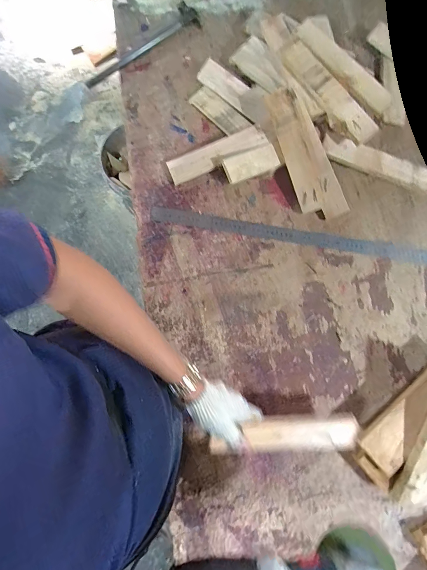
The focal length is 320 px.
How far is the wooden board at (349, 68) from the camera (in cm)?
60.8
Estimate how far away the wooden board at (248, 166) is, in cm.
64.1
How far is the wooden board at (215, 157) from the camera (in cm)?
65.1
